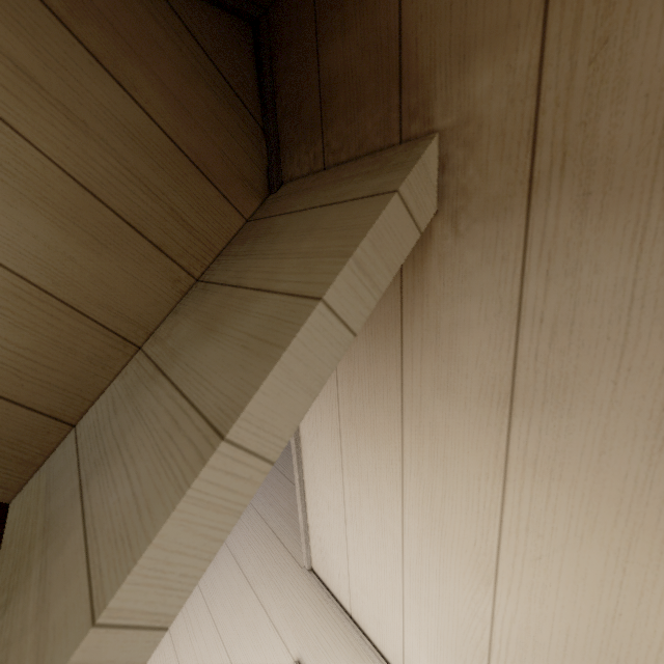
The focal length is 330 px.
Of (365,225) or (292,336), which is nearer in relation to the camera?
(292,336)

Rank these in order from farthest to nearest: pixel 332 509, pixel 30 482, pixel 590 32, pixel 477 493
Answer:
pixel 332 509 → pixel 30 482 → pixel 477 493 → pixel 590 32

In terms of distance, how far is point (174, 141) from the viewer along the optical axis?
2.61 feet

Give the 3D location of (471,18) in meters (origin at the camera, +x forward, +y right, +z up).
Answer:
(0.49, 0.21, 0.46)

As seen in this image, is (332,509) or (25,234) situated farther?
(332,509)

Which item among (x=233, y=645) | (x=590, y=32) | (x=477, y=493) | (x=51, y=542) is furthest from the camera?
(x=233, y=645)

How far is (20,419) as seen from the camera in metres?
0.70

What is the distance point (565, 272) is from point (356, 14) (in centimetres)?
63

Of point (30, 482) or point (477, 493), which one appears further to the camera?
point (30, 482)

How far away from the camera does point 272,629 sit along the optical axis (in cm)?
133

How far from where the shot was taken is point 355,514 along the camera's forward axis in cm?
102

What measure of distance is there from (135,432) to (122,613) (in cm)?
26

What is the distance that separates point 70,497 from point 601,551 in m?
0.85

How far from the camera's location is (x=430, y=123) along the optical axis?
22.5 inches

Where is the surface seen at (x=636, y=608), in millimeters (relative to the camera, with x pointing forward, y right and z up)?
(480, 440, -400)

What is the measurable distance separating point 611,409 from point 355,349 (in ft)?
1.70

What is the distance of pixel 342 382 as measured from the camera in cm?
93

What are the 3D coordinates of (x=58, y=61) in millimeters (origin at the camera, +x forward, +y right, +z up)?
(650, -536, 529)

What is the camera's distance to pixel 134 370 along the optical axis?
752 millimetres

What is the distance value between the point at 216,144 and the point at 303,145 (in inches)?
8.9

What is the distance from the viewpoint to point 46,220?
677 mm

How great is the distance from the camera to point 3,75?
24.0 inches

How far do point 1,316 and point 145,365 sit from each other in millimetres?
278
